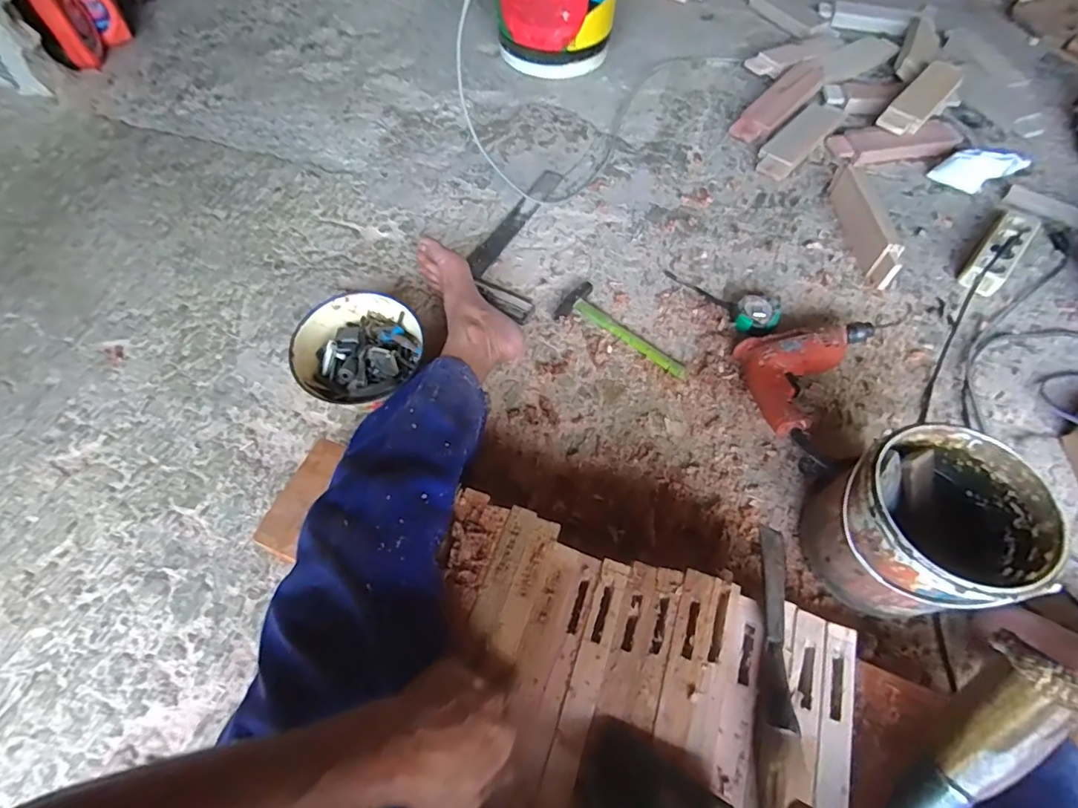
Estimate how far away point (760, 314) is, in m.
0.822
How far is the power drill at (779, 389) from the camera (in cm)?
76.7
